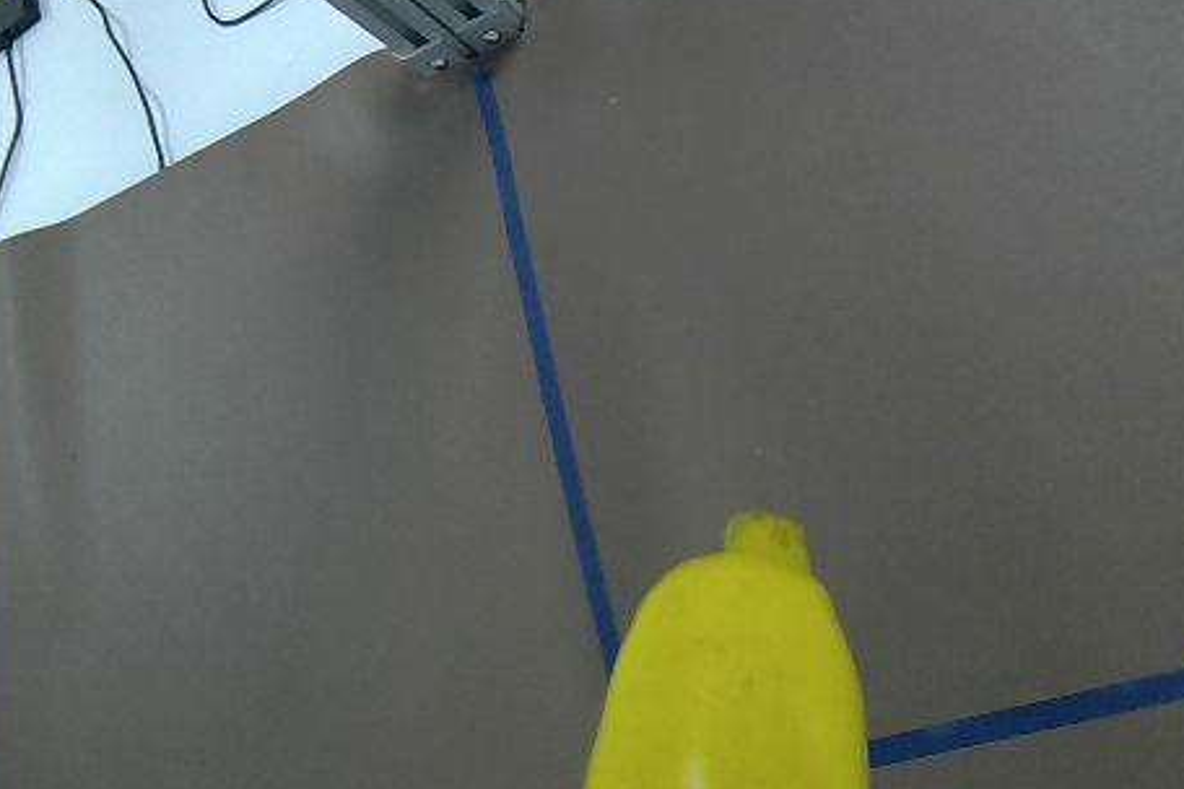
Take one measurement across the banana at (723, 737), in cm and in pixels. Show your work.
True span ~ 3.3 cm
Opposite edges: (598, 737), (865, 737)
Apparent span = 865 - 598 = 267 px
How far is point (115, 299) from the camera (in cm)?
70.7
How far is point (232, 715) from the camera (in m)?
0.598
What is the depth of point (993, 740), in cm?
43.9
